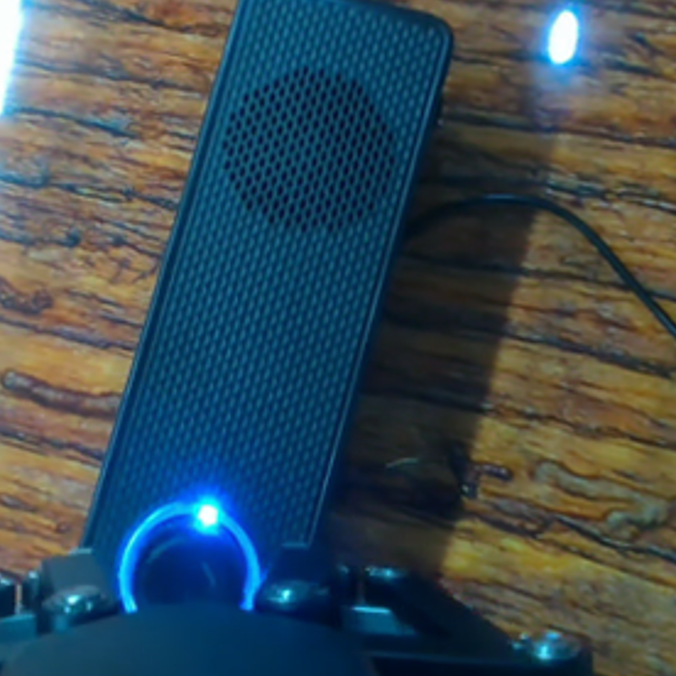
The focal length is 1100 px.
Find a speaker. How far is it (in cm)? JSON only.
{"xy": [243, 380], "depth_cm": 28.3}
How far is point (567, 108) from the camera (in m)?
0.338
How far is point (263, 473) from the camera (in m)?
0.281
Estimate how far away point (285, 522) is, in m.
0.279
